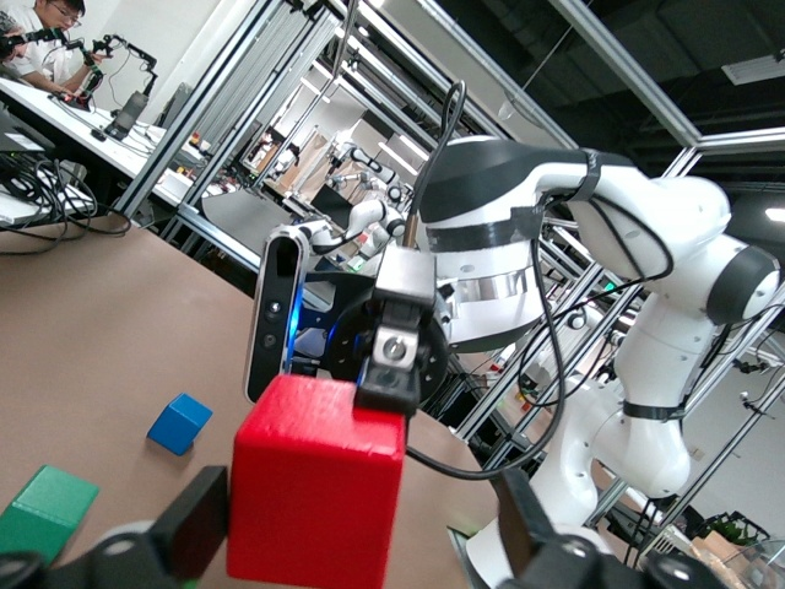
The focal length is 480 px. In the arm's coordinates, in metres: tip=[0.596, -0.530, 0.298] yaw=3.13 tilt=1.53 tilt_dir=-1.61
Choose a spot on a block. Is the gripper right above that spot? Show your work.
Block: pixel (317, 481)
Going straight down, the gripper lands at: (366, 479)
Error right in the picture ≈ -0.017 m
Error up in the picture ≈ -0.019 m
Picture right, in the arm's axes = (cos(yaw), sin(yaw)) = (cos(3.13), sin(3.13)) = (-1.000, 0.012)
Picture up, in the arm's axes = (-sin(yaw), cos(yaw)) = (-0.012, -1.000)
Move = error right * picture right + error up * picture up = -0.017 * (-1.000, 0.012) + (-0.019) * (-0.012, -1.000) = (0.017, 0.019) m
Goal = tip + move = (0.596, -0.530) + (0.017, 0.019) = (0.613, -0.511) m
Distance to move = sqrt(0.017^2 + 0.019^2) = 0.025 m
Lined up (within 0.02 m)? 0.025 >= 0.02, so no
